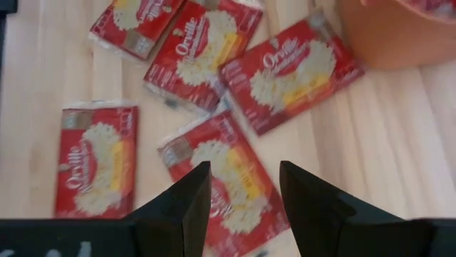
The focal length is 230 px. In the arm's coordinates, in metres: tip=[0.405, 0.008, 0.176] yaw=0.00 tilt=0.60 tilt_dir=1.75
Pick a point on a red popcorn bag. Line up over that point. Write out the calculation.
Red popcorn bag: at (98, 134)
Going straight down, the gripper lands at: (252, 178)
Gap right in the picture ~ -0.198 m
Gap up in the picture ~ 0.055 m
Picture right, in the arm's axes = (cos(yaw), sin(yaw)) = (cos(0.00), sin(0.00)) = (1.000, 0.000)
Picture up, in the arm's axes = (-sin(yaw), cos(yaw)) = (0.000, 1.000)
Move = gap right * picture right + gap up * picture up = -0.198 * (1.000, 0.000) + 0.055 * (0.000, 1.000) = (-0.198, 0.055) m
New position = tip + move = (0.405, 0.008) + (-0.198, 0.055) = (0.207, 0.063) m
Distance to move = sqrt((-0.198)**2 + 0.055**2) = 0.205 m
Already lined up (within 0.02 m)? 0.205 >= 0.02, so no
